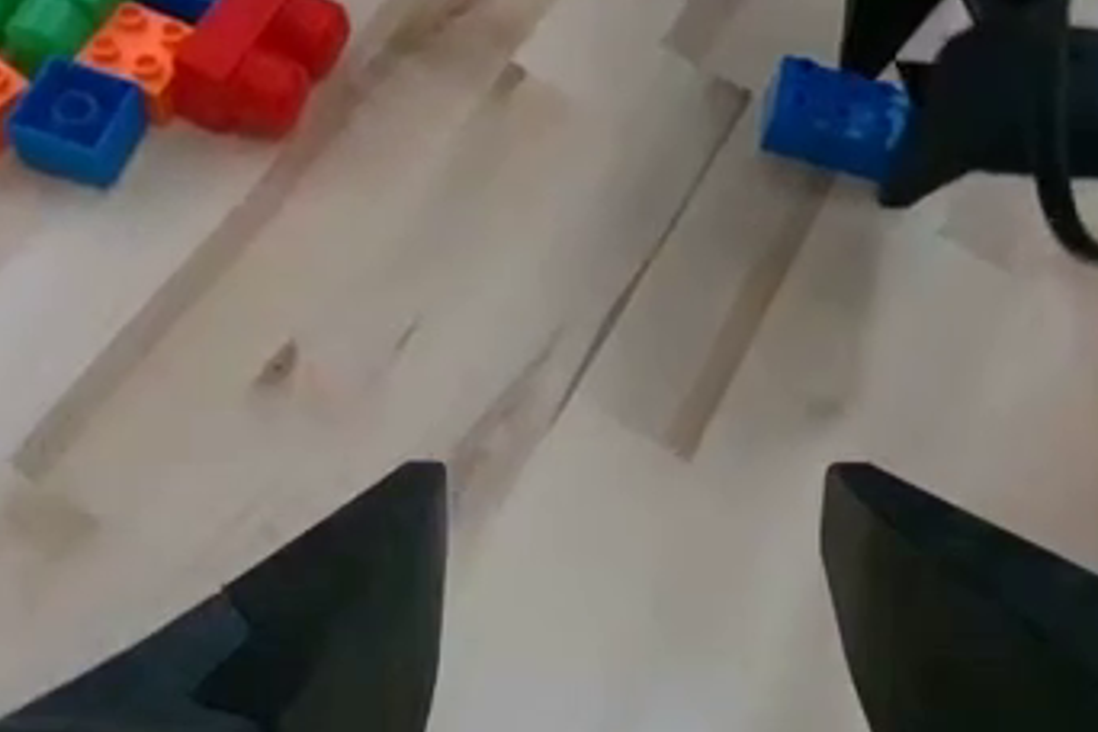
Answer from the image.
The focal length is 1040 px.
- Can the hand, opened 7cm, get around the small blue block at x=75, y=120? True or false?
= True.
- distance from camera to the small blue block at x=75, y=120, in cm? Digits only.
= 34.3
